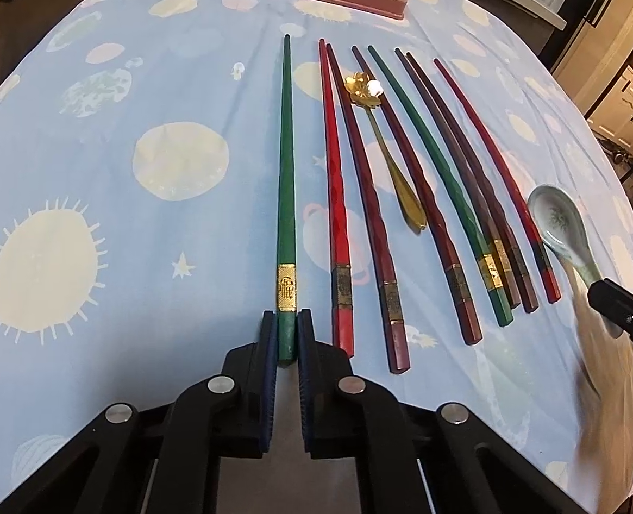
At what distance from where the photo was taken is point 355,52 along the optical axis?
9.18 inches

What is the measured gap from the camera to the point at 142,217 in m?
0.132

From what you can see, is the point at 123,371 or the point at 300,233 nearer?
the point at 123,371

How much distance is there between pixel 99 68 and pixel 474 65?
1.171ft

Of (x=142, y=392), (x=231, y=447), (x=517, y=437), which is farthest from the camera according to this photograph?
(x=517, y=437)

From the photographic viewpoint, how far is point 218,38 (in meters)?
0.204

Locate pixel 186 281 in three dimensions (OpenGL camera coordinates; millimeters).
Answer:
(-52, -10, -126)

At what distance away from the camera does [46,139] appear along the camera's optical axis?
0.135m

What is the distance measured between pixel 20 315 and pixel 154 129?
0.383 ft

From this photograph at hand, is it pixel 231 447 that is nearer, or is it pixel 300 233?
pixel 231 447

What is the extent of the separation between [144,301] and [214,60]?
16.7 centimetres

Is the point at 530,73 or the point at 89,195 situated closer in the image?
the point at 89,195

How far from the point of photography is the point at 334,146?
17.5 centimetres

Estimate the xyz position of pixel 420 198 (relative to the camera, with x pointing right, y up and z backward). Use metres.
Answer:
(0.058, 0.032, -0.177)

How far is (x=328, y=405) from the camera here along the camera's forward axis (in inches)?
3.00

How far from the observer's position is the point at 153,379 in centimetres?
10.7

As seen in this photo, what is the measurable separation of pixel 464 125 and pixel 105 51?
0.915 feet

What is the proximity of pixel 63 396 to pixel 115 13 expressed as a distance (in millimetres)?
309

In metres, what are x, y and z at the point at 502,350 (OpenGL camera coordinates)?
(0.096, -0.049, -0.148)

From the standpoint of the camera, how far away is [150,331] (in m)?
0.114

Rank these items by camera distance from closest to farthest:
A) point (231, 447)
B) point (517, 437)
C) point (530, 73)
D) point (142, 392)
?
1. point (231, 447)
2. point (142, 392)
3. point (517, 437)
4. point (530, 73)

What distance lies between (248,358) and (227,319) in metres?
0.035

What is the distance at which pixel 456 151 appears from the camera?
20.1 cm
